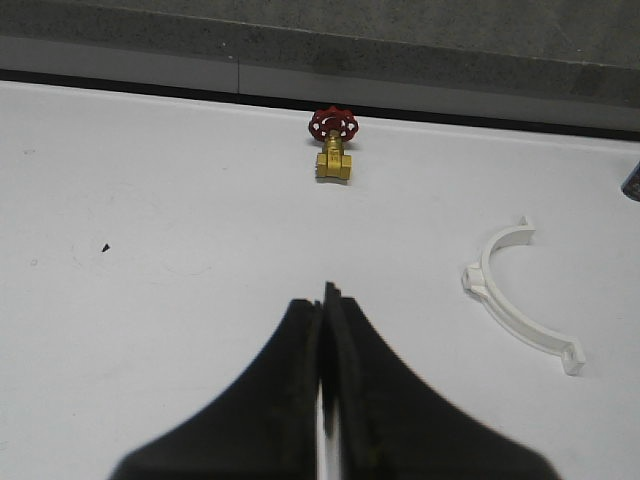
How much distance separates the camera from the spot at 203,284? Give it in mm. Approximately 388 mm.
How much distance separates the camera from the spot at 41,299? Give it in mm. Approximately 362 mm.
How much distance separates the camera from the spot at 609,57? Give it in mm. Approximately 542 mm.
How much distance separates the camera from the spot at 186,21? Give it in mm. Approximately 500 mm.
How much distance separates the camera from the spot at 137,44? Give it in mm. Approximately 522 mm.
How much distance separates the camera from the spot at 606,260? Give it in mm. Approximately 458 mm.
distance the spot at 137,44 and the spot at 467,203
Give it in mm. Approximately 381 mm.
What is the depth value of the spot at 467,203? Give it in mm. Approximately 494 mm.
